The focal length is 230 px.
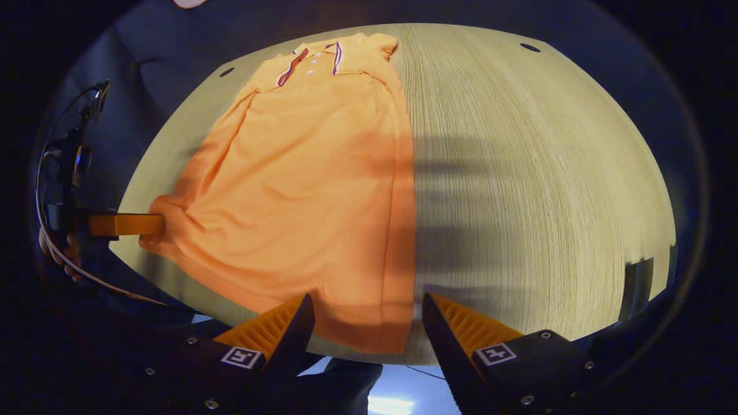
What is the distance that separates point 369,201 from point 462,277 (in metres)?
0.098

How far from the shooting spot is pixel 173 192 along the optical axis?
246 millimetres

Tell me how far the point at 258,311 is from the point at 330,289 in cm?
7.5

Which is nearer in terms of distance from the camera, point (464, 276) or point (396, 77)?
point (464, 276)

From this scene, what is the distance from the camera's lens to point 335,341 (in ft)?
0.471

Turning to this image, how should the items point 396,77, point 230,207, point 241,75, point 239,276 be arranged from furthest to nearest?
point 241,75 → point 396,77 → point 230,207 → point 239,276

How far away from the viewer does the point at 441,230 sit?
0.547ft

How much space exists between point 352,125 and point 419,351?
0.243 metres

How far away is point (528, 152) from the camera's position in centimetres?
18.0

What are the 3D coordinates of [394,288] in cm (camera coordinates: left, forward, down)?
(-1.9, 15.1, 6.4)

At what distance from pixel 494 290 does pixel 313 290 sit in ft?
0.442

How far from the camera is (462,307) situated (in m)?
0.116

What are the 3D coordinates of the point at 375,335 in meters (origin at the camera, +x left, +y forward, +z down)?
(-0.006, 0.139, 0.103)

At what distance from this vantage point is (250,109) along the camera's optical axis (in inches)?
11.19

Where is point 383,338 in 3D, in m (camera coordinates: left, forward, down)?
(-0.011, 0.137, 0.105)

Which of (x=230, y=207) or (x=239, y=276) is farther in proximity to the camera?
(x=230, y=207)

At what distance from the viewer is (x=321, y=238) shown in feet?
0.580

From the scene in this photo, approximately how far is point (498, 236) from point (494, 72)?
288mm

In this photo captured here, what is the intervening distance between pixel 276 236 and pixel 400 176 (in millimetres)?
121

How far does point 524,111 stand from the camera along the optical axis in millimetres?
205

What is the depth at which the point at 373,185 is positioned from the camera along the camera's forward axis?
190 millimetres

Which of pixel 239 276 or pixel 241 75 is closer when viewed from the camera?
pixel 239 276

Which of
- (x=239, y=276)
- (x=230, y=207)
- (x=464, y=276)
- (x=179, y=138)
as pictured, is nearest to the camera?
(x=464, y=276)
